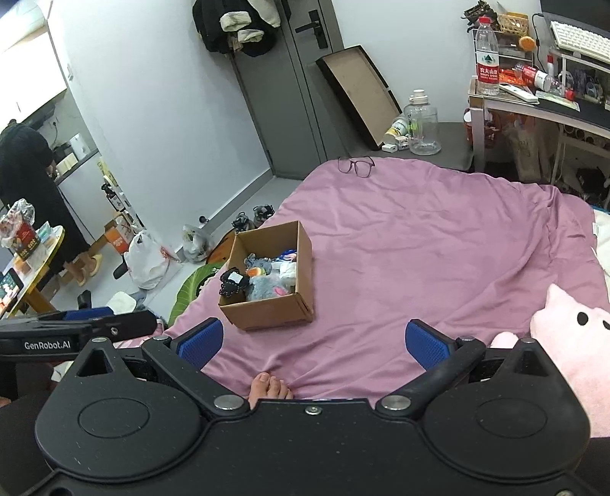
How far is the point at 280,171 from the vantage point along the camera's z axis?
1.983 m

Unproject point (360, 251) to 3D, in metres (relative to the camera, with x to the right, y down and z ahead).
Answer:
(0.105, 0.000, 0.623)

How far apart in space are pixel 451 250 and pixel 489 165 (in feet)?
2.548

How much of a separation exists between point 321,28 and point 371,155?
2.420ft

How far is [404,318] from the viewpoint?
0.462 meters

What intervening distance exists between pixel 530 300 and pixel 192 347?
0.546m

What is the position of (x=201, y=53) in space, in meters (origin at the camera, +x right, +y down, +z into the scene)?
(-0.657, -1.162, 1.277)

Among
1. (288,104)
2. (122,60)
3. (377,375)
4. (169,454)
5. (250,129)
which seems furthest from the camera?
(250,129)

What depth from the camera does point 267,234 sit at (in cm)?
62.8

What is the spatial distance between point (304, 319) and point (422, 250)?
11.02 inches

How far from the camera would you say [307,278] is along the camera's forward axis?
1.804 feet

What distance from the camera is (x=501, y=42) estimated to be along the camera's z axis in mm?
602

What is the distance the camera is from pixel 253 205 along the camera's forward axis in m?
1.818

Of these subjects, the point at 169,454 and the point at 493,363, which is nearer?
the point at 169,454

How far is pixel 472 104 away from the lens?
1.961 feet

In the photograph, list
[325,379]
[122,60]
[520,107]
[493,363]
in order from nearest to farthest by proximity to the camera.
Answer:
1. [493,363]
2. [325,379]
3. [520,107]
4. [122,60]

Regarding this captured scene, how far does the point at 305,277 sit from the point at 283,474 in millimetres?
502

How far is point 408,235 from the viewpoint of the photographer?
61.0 centimetres

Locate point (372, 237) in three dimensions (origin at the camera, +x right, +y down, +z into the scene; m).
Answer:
(0.136, -0.033, 0.641)

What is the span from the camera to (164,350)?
77mm

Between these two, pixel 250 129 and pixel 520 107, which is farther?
pixel 250 129

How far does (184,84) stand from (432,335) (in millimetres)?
1714

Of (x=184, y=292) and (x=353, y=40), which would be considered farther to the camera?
(x=184, y=292)
